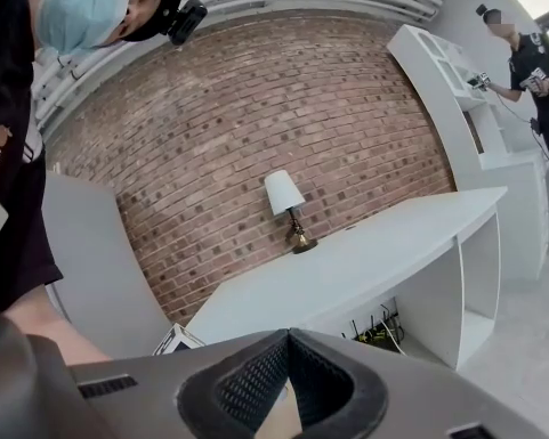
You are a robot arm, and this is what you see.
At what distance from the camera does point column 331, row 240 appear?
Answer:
Estimated at 78.7 cm.
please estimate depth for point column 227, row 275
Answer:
Point column 227, row 275 sits about 89.1 cm away.
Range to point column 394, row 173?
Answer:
Close to 95.7 cm.
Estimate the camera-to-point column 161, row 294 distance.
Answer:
It's about 86.8 cm away.
